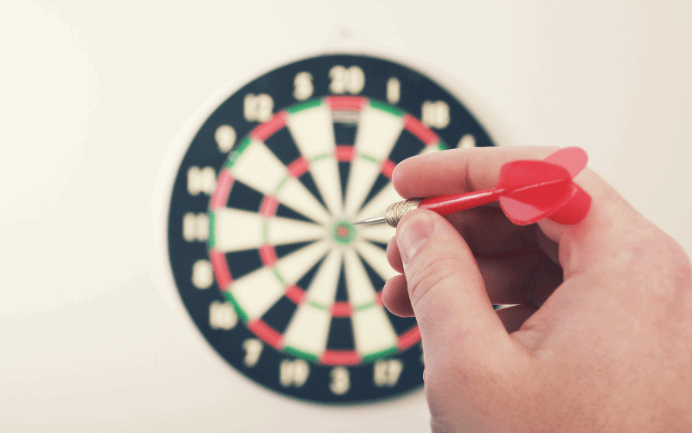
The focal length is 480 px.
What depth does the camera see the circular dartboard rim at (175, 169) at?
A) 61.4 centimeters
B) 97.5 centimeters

A

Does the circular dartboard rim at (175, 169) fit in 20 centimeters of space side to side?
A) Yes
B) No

B

